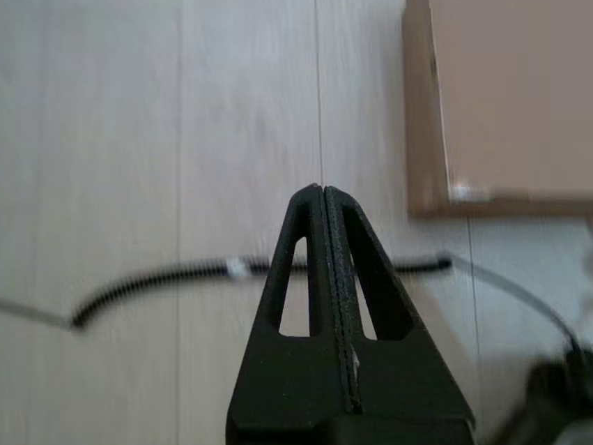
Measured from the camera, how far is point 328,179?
2.209 ft

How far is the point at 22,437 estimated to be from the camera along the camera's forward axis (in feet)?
2.029

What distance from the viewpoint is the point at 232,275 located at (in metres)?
0.648

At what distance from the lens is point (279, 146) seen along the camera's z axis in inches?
26.64

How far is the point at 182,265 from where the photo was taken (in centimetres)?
65.3

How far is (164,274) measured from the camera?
25.62 inches

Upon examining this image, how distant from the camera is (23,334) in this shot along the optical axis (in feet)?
2.099

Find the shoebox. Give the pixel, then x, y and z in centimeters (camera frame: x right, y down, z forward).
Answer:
[561,82], at (31.4, -16.6, 54.0)

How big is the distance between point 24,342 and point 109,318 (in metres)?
0.129

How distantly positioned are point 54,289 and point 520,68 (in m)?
0.688

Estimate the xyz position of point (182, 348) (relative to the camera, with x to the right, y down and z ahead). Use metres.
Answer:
(-0.163, 0.179, 0.638)

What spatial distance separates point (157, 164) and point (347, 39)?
1.142 feet

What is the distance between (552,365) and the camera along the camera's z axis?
62.5 centimetres

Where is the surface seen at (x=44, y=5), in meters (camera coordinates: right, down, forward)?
(-0.395, -0.340, 0.689)

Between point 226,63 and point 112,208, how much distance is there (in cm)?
27.8
